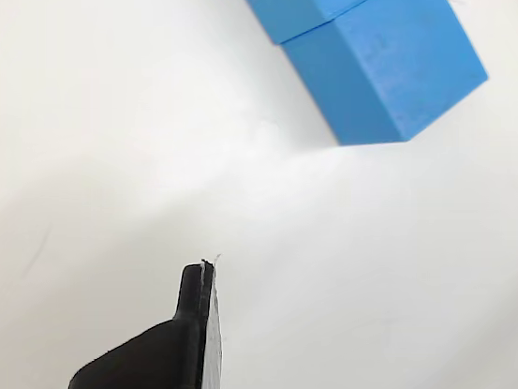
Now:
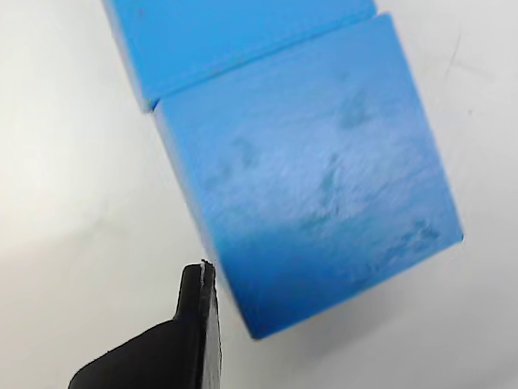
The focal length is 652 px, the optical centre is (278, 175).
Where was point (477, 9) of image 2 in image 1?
out of view
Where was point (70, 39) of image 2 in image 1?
[200, 7]
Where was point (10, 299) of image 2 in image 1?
[185, 194]
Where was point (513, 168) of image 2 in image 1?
[481, 59]
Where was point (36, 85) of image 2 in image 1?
[182, 40]
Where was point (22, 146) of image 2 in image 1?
[179, 82]
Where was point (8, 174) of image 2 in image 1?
[173, 103]
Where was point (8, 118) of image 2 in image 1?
[166, 65]
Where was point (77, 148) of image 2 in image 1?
[219, 78]
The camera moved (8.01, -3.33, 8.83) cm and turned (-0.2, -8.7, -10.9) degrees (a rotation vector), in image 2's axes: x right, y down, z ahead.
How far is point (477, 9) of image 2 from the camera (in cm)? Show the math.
Same point in image 1: out of view, so can't triangulate
Depth by eye ≈ 19.6 cm
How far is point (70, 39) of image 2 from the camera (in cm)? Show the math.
Same point in image 1: (200, 7)
Lens distortion: too large to triangulate
Depth by eye ≈ 17.2 cm
